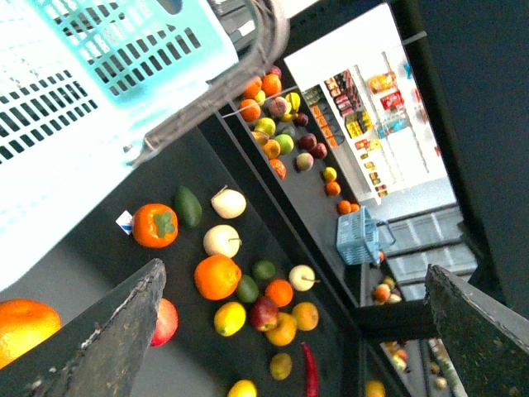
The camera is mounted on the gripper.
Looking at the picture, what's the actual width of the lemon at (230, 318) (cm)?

7.7 centimetres.

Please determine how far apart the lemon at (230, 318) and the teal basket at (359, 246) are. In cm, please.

104.9 centimetres.

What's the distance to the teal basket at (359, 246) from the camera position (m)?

1.609 metres.

